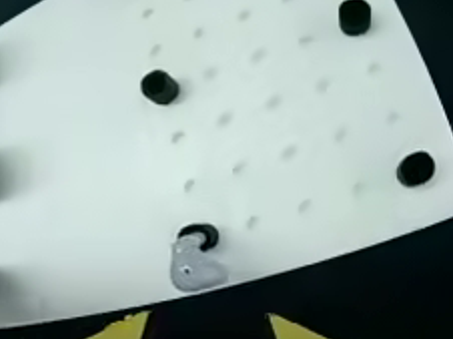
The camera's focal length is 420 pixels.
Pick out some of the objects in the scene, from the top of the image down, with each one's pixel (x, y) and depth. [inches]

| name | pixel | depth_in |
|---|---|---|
| black cylindrical peg | [159, 87] | 6.3 |
| black cylindrical peg | [415, 169] | 5.1 |

